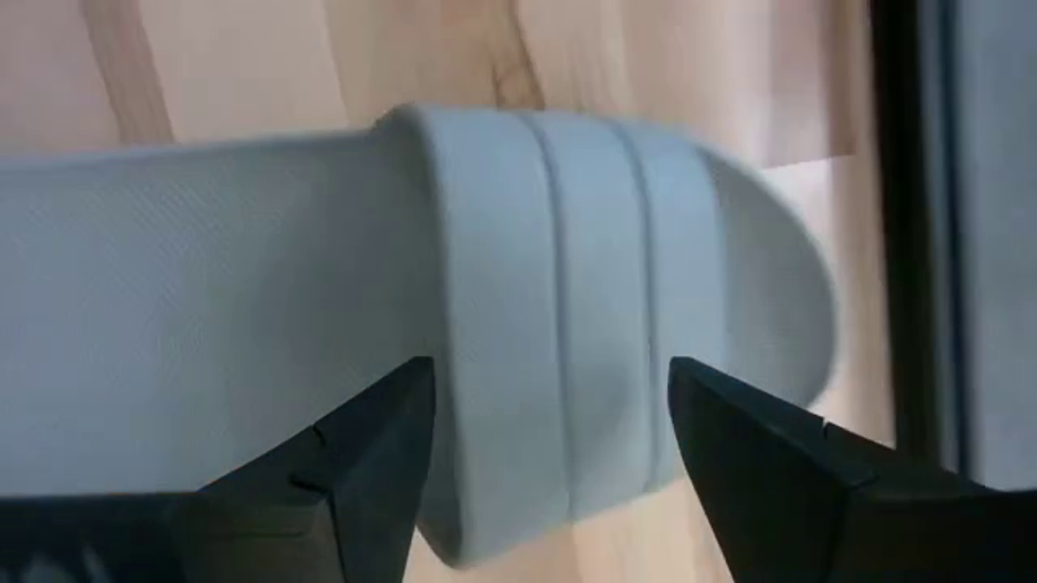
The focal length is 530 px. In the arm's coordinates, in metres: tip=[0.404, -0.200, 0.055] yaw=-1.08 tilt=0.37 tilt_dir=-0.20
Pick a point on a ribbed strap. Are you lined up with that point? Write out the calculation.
Ribbed strap: pixel (551, 324)
Where the gripper would land: (564, 377)
Error right in the picture ≈ -0.003 m
Error up in the picture ≈ 0.011 m
Picture right, in the arm's axes = (cos(yaw), sin(yaw)) = (cos(-1.08), sin(-1.08)) = (0.471, -0.882)
Picture up, in the arm's axes = (-sin(yaw), cos(yaw)) = (0.882, 0.471)
Move = error right × picture right + error up × picture up = -0.003 × (0.471, -0.882) + 0.011 × (0.882, 0.471) = (0.008, 0.008) m
New position = tip + move = (0.404, -0.200) + (0.008, 0.008) = (0.412, -0.192) m
Distance to move = √(0.008² + 0.008²) = 0.011 m
Lined up (within 0.02 m)? 0.011 < 0.02, so yes
